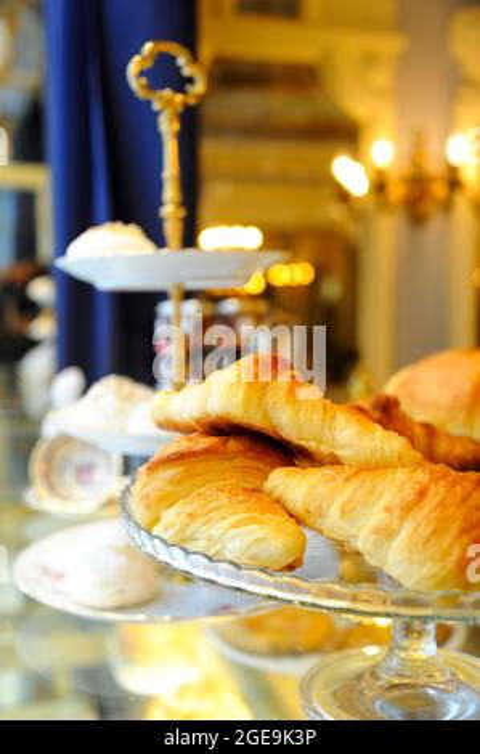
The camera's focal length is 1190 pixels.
**Determine whether the croissant at column 283, row 417 or the tiered cake stand at column 145, row 278 is larger by longest dimension.**
The tiered cake stand, by longest dimension.

**Along its longest axis, how long is the brass finial at column 169, row 124?**
About 141 mm, I think.

**Distance of the tiered cake stand at column 145, row 278 from the lens?**
Close to 757 mm.

**Length of the straight line joining the croissant at column 283, row 417 and the tiered cake stand at column 145, row 278?**
approx 179 mm

